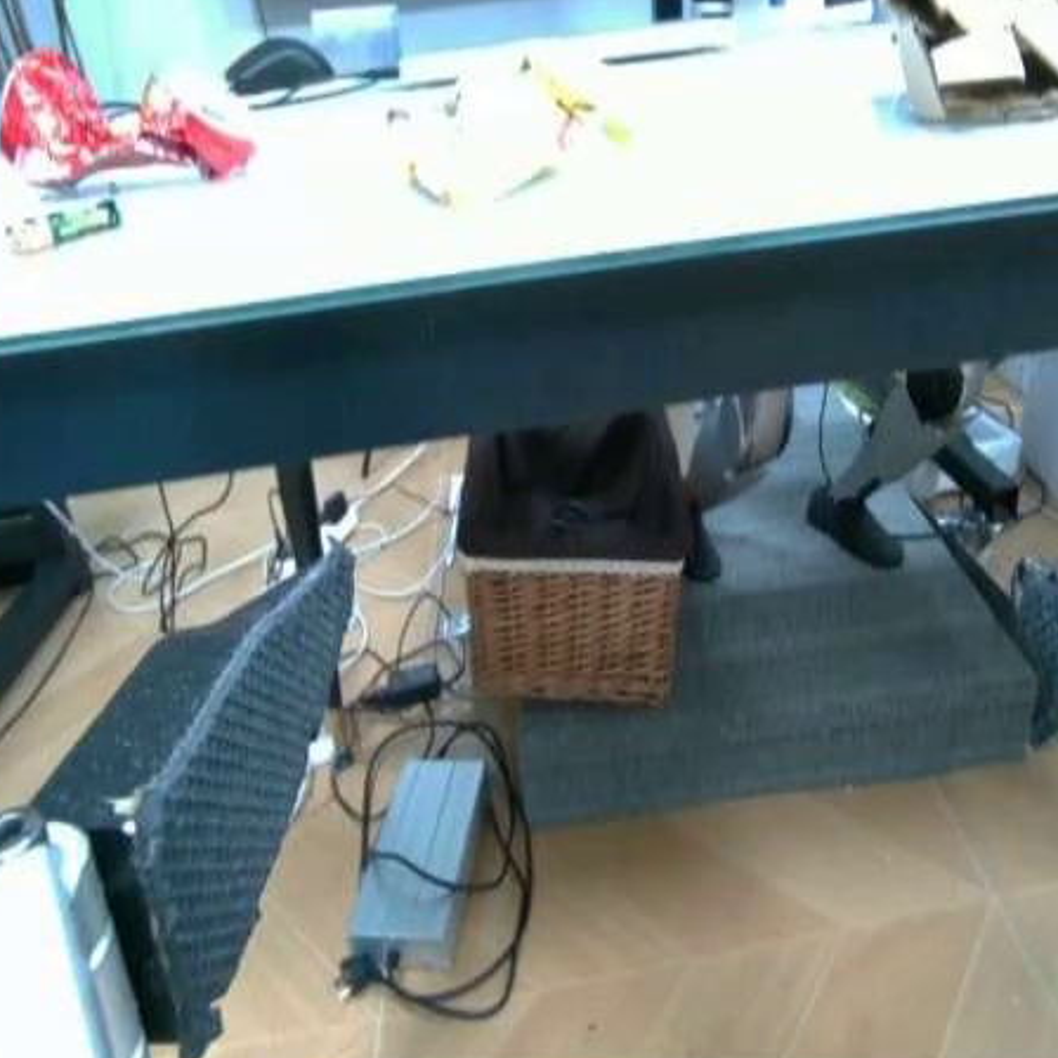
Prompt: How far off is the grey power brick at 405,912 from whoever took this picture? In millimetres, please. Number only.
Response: 999

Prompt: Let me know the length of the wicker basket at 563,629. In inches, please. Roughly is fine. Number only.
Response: 11

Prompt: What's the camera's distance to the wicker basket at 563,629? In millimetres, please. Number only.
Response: 1083

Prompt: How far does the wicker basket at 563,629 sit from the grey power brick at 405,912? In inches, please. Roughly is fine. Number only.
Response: 14

